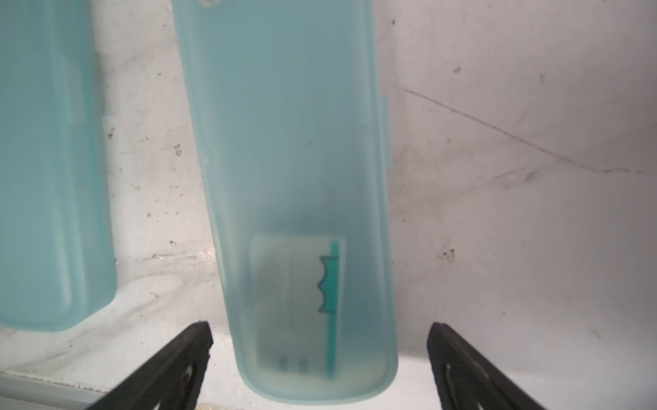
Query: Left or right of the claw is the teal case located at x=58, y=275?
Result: Left
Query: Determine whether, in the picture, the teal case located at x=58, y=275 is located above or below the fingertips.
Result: Above
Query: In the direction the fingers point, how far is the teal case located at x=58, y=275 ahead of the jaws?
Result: 2.1 cm
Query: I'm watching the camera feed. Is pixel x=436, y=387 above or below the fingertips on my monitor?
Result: Below
